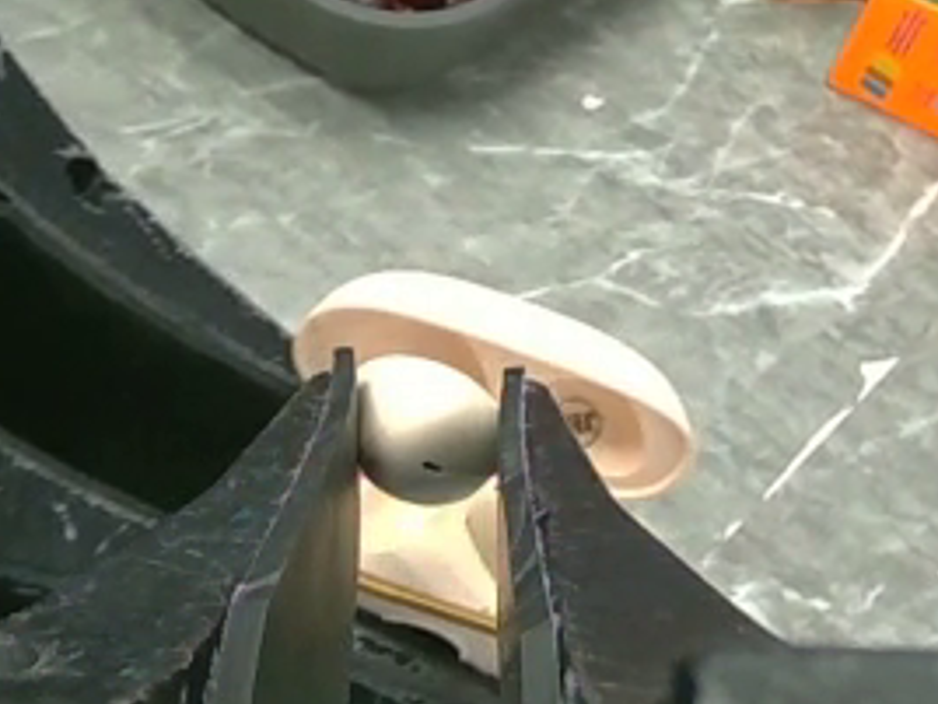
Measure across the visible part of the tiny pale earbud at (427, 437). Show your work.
Real size ≈ 1.6 cm
Edge pixels: (427, 359), (427, 506)
Apparent size = 506 - 359 = 147 px
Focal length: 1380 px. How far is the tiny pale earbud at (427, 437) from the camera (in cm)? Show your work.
Distance from the camera = focal length * real size / apparent size = 1380 * 1.6 / 147 = 15.0 cm
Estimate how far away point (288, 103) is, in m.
0.61
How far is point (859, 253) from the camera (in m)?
0.62
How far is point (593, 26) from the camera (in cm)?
67.4
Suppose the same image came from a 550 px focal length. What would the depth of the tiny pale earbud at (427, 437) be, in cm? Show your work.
Distance from the camera = focal length * real size / apparent size = 550 * 1.6 / 147 = 6.0 cm
